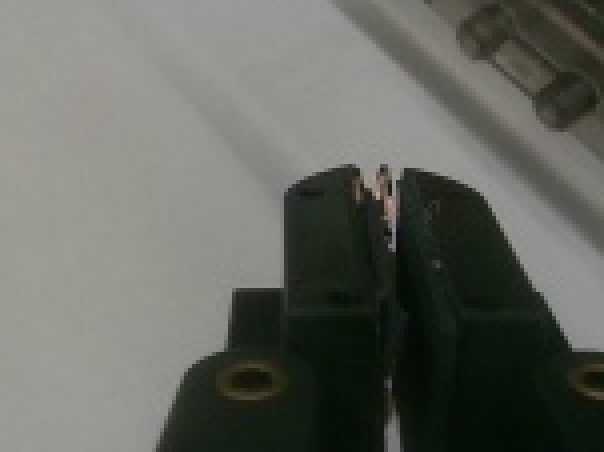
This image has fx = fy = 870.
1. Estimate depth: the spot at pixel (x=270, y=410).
Approximately 2.7 inches.
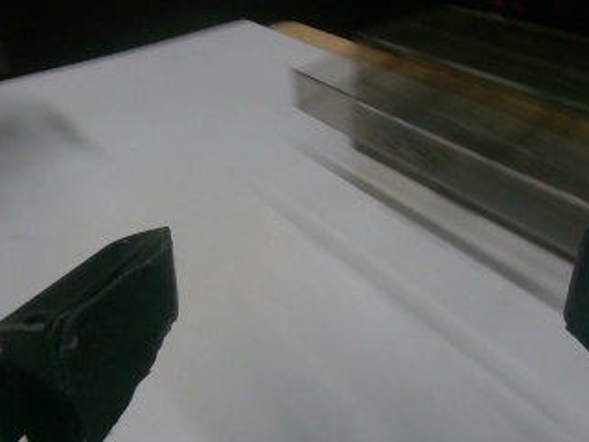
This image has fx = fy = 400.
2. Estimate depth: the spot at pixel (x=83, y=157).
Approximately 15.5 inches.
